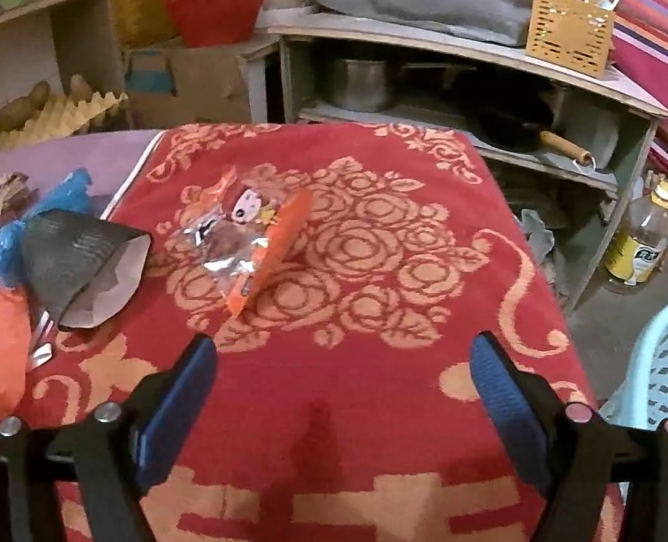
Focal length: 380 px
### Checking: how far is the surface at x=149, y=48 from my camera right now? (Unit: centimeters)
I'd say 62.9 cm.

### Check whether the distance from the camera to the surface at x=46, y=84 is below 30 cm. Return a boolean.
False

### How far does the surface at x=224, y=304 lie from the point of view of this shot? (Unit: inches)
Maybe 8.8 in.

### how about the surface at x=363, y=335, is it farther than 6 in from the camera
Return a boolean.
True

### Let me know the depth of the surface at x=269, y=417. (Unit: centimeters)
I'd say 17.4 cm.

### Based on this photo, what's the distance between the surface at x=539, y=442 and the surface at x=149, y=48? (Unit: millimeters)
Estimated: 865 mm.

